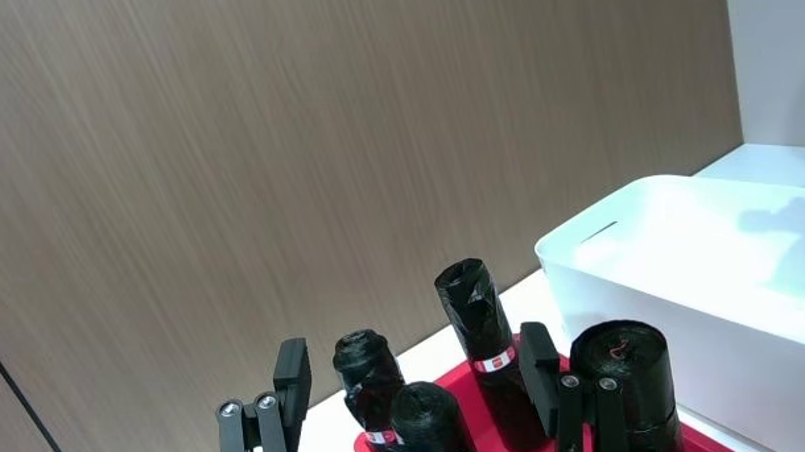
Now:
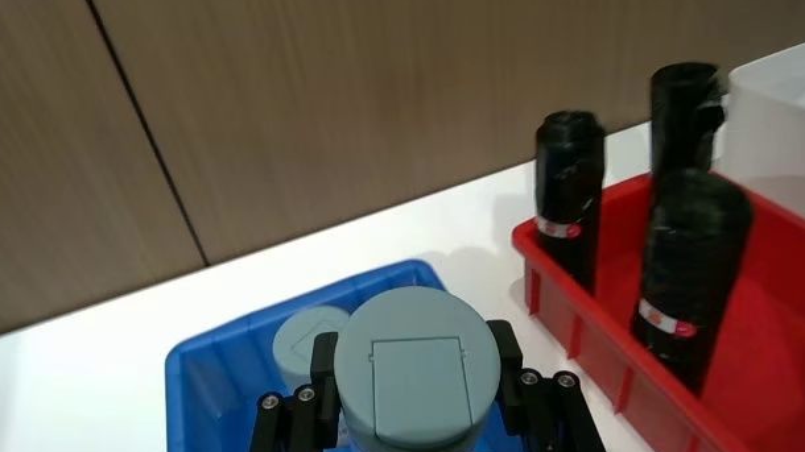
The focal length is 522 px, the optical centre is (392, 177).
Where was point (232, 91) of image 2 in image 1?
[111, 355]
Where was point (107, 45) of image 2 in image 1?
out of view
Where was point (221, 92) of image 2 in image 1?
[100, 359]
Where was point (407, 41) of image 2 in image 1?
[264, 274]
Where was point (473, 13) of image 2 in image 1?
[319, 238]
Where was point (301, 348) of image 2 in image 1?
out of view
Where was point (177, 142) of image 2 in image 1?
[64, 413]
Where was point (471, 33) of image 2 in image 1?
[323, 253]
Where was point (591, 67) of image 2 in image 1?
[447, 251]
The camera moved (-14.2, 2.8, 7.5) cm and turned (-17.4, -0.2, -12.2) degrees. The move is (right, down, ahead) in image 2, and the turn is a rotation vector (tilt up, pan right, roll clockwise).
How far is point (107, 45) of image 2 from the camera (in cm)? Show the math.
Match in image 1: out of view, so can't triangulate
Depth by eye: about 37.6 cm
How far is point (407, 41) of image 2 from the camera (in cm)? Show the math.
Match in image 1: (264, 274)
Lens distortion: small
Without the rotation = (264, 274) rotated by (17.4, 0.2, 12.2) degrees = (266, 86)
Parallax in x = 266 - 407 = -141 px
Pixels from centre = 266 - 392 = -126 px
Depth = (focal length * move right - pixels from centre * move ahead) / parallax = (522 * (-14.2) - (-126) * 7.5) / (-141) = (-7412.4 - (-945)) / (-141) = -6467.4 / (-141) = 45.9 cm
